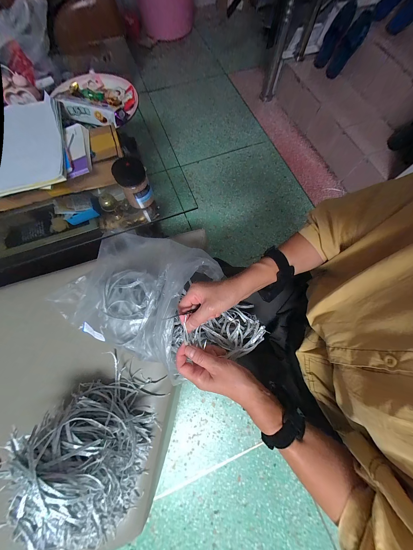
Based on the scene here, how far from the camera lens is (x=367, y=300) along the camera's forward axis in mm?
242

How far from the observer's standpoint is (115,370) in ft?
1.530

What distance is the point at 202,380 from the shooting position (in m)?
0.280

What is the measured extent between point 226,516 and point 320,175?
1.716 m

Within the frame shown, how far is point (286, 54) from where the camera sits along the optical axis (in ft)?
4.785

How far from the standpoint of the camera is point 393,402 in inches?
7.13

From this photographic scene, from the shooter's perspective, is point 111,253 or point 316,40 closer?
point 111,253

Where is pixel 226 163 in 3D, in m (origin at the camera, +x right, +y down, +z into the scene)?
(0.135, -0.748, 1.247)

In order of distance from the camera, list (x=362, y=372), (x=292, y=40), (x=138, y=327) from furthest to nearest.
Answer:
(x=292, y=40), (x=138, y=327), (x=362, y=372)

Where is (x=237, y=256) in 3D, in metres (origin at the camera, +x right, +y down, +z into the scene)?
(0.164, -0.099, 0.994)

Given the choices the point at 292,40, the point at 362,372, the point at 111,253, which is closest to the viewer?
the point at 362,372

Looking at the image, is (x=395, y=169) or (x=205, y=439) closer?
(x=205, y=439)

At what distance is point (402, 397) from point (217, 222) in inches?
38.37

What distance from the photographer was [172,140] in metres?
1.231

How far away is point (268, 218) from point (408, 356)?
0.995 m

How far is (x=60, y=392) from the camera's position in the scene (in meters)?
0.440

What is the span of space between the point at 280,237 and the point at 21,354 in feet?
3.712

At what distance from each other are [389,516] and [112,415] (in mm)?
427

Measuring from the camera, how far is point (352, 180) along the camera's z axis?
43.17 inches

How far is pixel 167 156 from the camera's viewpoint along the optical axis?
48.26 inches

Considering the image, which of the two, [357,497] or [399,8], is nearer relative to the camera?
[357,497]

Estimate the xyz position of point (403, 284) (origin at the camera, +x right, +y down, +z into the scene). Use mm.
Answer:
(221, 11, 209)

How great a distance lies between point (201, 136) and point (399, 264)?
58.85 inches
